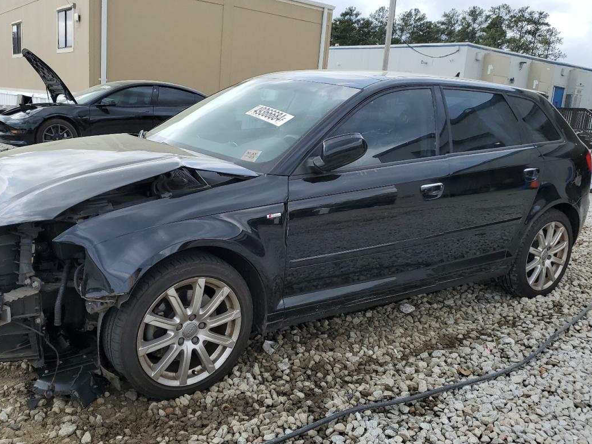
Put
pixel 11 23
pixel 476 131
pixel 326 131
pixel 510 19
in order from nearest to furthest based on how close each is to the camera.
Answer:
pixel 326 131 → pixel 476 131 → pixel 11 23 → pixel 510 19

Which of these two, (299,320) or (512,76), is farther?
(512,76)

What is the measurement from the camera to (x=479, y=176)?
3917mm

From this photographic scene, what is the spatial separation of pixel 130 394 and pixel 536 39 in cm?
7369

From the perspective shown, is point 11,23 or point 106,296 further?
point 11,23

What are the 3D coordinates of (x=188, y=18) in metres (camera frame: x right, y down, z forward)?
(-3.19, -6.04, 16.89)

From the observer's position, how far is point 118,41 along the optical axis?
51.7 ft

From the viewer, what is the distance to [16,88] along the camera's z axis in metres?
22.0

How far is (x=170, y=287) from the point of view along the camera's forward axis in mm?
2690

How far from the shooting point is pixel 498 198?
4.08 metres

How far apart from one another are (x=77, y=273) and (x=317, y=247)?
4.24ft

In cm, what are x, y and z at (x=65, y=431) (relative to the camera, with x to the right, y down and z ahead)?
(-108, 98, 258)

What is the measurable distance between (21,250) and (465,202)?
2.75 meters

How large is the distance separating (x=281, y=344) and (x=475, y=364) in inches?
48.5

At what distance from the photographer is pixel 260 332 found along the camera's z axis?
3.20m

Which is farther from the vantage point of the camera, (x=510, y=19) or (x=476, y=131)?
(x=510, y=19)

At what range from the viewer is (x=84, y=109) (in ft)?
32.8

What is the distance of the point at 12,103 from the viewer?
21603 mm

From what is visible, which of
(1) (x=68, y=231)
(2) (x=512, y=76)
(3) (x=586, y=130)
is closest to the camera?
(1) (x=68, y=231)

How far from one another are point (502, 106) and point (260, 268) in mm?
2449

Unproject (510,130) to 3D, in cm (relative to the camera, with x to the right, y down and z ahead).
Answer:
(161, -68, 430)

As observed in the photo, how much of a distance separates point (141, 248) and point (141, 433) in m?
0.89

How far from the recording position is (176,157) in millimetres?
3062
